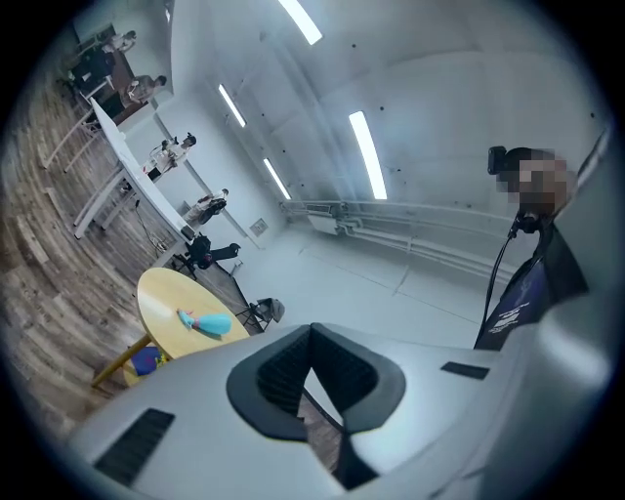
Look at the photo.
[INFO] measured depth of the surface at (436, 323): 1.82 m
[INFO] sensor-to-surface at (187, 173) distance: 3.55 m
[INFO] camera depth of the surface at (405, 337): 1.94 m
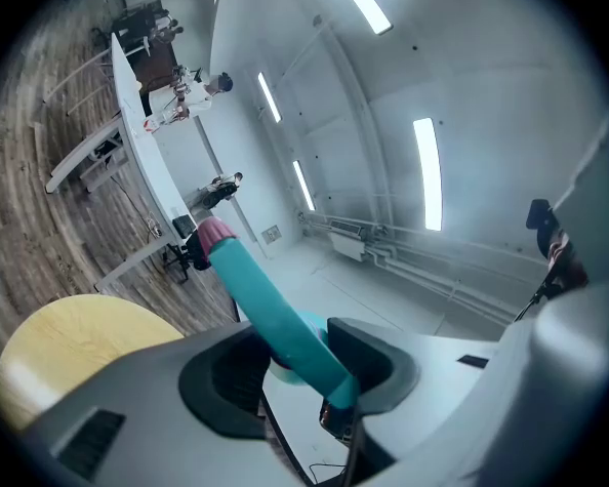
[INFO] measured depth of the surface at (338, 276): 3.78 m
[INFO] sensor-to-surface at (435, 173) distance: 1.38 m
[INFO] camera depth of the surface at (248, 215): 4.94 m
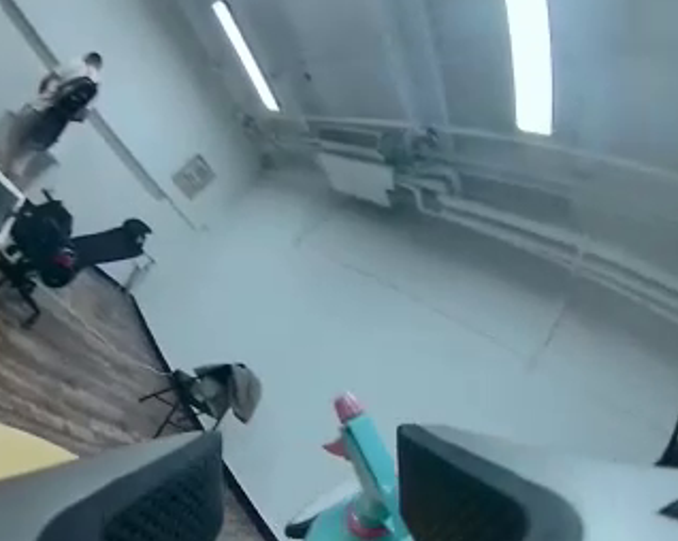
[INFO] measured depth of the surface at (361, 175): 3.70 m
[INFO] sensor-to-surface at (331, 143) distance: 3.67 m
[INFO] camera depth of the surface at (284, 337): 3.36 m
